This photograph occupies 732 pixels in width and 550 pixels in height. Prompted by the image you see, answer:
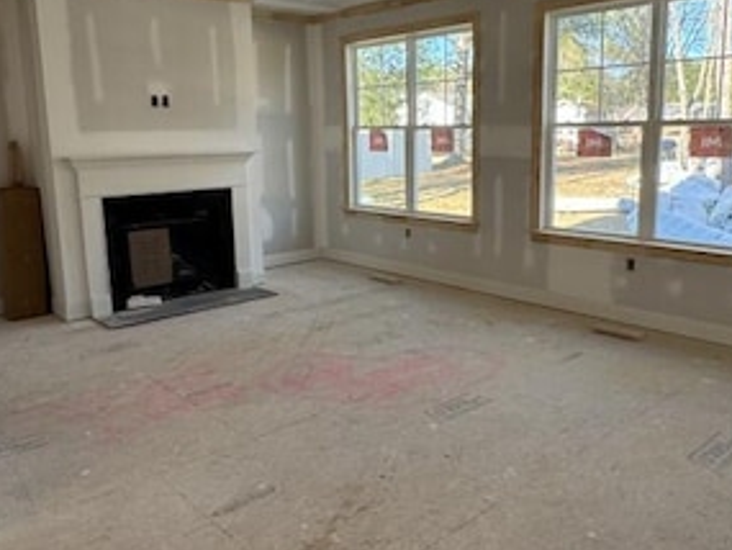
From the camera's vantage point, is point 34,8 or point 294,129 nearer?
point 34,8

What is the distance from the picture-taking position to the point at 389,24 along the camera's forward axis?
6198 millimetres

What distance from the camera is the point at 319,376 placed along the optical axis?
392 cm

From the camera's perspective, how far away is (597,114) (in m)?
4.81

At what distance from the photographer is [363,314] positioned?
5204mm

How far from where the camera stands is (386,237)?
672cm

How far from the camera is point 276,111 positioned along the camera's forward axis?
7.03m

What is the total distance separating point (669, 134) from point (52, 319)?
485 cm

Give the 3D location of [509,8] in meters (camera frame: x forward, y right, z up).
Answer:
(5.17, 1.18, 2.15)

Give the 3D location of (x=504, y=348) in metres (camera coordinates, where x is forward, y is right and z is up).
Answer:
(4.34, 0.93, -0.47)

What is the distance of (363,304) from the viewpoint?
5514mm

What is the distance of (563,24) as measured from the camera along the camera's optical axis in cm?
492

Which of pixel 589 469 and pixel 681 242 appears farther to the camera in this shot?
pixel 681 242

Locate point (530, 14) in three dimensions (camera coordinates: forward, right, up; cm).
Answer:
(503, 131, 206)

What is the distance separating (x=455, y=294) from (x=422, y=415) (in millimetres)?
2582

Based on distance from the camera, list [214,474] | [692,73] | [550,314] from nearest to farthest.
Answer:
1. [214,474]
2. [692,73]
3. [550,314]

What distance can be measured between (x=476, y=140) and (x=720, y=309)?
239cm

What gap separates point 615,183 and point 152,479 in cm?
374

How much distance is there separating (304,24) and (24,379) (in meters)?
4.66

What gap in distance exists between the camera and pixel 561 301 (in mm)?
5211

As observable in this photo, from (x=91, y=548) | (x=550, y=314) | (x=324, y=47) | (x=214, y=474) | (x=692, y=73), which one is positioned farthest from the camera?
(x=324, y=47)

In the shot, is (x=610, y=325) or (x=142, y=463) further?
(x=610, y=325)

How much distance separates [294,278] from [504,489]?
4.18m
